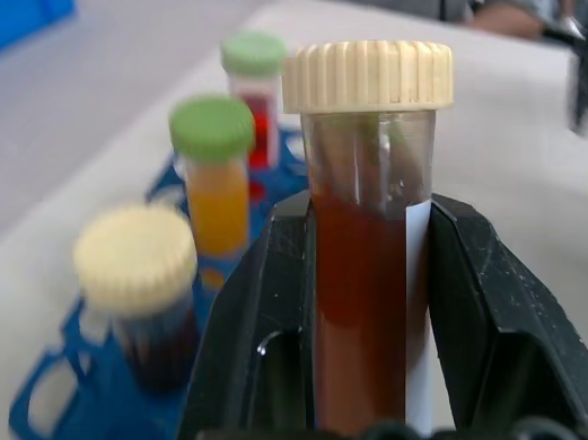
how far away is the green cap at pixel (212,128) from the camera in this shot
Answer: Somewhere near 17.9 centimetres.
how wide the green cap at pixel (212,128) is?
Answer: My estimate is 3.3 centimetres.
